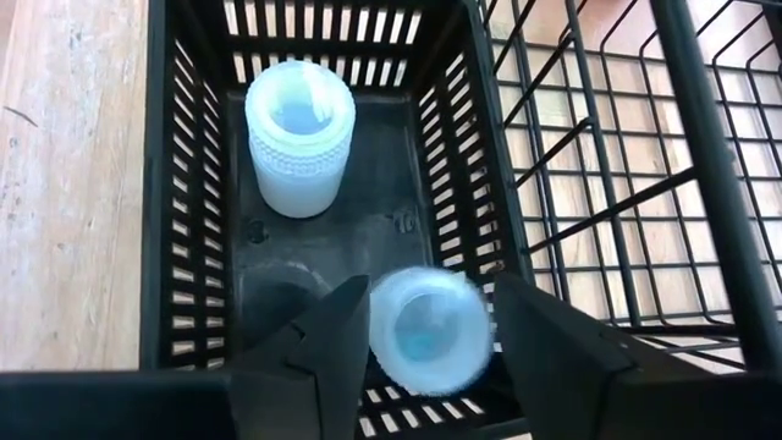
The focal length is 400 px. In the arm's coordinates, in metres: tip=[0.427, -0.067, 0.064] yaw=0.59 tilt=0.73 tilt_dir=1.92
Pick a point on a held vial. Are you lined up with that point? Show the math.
Held vial: pixel (427, 340)
Spot straight below the gripper: (431, 292)
Offset right in the picture ≈ -0.001 m
Offset up in the picture ≈ -0.012 m
Picture right, in the arm's axes = (cos(yaw), sin(yaw)) = (cos(0.59), sin(0.59)) = (0.831, 0.556)
Picture up, in the arm's axes = (-sin(yaw), cos(yaw)) = (-0.556, 0.831)
Move = offset right × picture right + offset up × picture up = -0.001 × (0.831, 0.556) + (-0.012) × (-0.556, 0.831) = (0.006, -0.011) m
Target = tip + move = (0.427, -0.067) + (0.006, -0.011) = (0.433, -0.078) m
Distance to move = √(0.006² + (-0.011)²) = 0.013 m
Lined up (within 0.02 m)? 0.013 < 0.02, so yes
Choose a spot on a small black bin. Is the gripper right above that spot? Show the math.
Small black bin: pixel (196, 183)
Spot straight below the gripper: (431, 292)
Offset right in the picture ≈ -0.072 m
Offset up in the picture ≈ 0.038 m
Picture right, in the arm's axes = (cos(yaw), sin(yaw)) = (cos(0.59), sin(0.59)) = (0.831, 0.556)
Picture up, in the arm's axes = (-sin(yaw), cos(yaw)) = (-0.556, 0.831)
Move = offset right × picture right + offset up × picture up = -0.072 × (0.831, 0.556) + 0.038 × (-0.556, 0.831) = (-0.081, -0.008) m
Target = tip + move = (0.427, -0.067) + (-0.081, -0.008) = (0.346, -0.075) m
Distance to move = √((-0.081)² + (-0.008)²) = 0.081 m
Lined up (within 0.02 m)? 0.081 ≥ 0.02, so no
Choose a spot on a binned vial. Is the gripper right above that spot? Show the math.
Binned vial: pixel (299, 138)
Spot straight below the gripper: (431, 292)
Offset right in the picture ≈ -0.038 m
Offset up in the picture ≈ 0.042 m
Picture right, in the arm's axes = (cos(yaw), sin(yaw)) = (cos(0.59), sin(0.59)) = (0.831, 0.556)
Picture up, in the arm's axes = (-sin(yaw), cos(yaw)) = (-0.556, 0.831)
Move = offset right × picture right + offset up × picture up = -0.038 × (0.831, 0.556) + 0.042 × (-0.556, 0.831) = (-0.055, 0.014) m
Target = tip + move = (0.427, -0.067) + (-0.055, 0.014) = (0.372, -0.053) m
Distance to move = √((-0.055)² + 0.014²) = 0.057 m
Lined up (within 0.02 m)? 0.057 ≥ 0.02, so no
